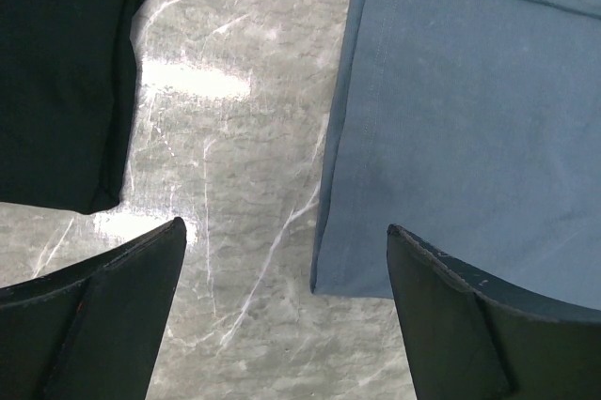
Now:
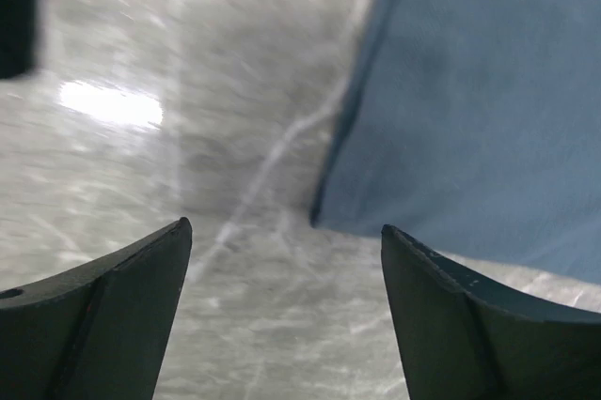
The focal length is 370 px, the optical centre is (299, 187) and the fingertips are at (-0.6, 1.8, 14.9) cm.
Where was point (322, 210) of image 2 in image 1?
[318, 277]
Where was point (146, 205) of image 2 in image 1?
[188, 287]
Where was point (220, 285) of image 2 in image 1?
[246, 349]
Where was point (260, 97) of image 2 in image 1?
[264, 202]
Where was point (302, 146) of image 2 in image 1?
[296, 231]
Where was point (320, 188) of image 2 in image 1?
[314, 259]
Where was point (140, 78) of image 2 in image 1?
[184, 199]
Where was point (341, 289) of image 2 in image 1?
[344, 344]
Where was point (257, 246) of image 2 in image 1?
[272, 312]
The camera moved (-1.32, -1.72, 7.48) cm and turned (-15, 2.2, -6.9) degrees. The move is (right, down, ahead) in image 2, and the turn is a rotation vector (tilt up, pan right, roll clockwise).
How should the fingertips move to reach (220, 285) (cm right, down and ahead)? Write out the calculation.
In image 1: (246, 349)
Lens distortion: small
With the camera's turn undone = (246, 349) rotated by (15, -2.2, 6.9) degrees = (223, 236)
Disparity in y = 236 - 285 = -49 px
Pixels from centre = 236 - 187 = 49 px
Depth = (focal length * move down - pixels from centre * move ahead) / disparity = (370 * (-1.72) - 49 * 7.48) / (-49) = (-636.4 - 366.52) / (-49) = -1002.92 / (-49) = 20.5 cm
Right of the camera = (x - centre x) * depth / focal length = (220 - 299) * 20.5 / 370 = -4.4 cm
Down from the camera = (y - centre y) * depth / focal length = (285 - 187) * 20.5 / 370 = 5.4 cm
From the fingertips = (right, down, depth) - fingertips = (-4.4, 5.4, 20.5) - (-0.6, 1.8, 14.9) = (-3.8, 3.6, 5.6) cm
Between the fingers? no
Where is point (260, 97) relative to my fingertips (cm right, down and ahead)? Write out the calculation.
In image 1: (264, 202)
Lens distortion: small
With the camera's turn undone = (264, 202) rotated by (15, -2.2, 6.9) degrees = (253, 98)
Disparity in x = 253 - 260 = -7 px, too small to triangulate
Depth ~ 17.0 cm
Right of the camera = (x - centre x) * depth / focal length = (260 - 299) * 17.0 / 370 = -1.8 cm
Down from the camera = (y - centre y) * depth / focal length = (97 - 187) * 17.0 / 370 = -4.1 cm
From the fingertips = (right, down, depth) - fingertips = (-1.8, -4.1, 17.0) - (-0.6, 1.8, 14.9) = (-1.2, -5.9, 2.1) cm
Between the fingers? no
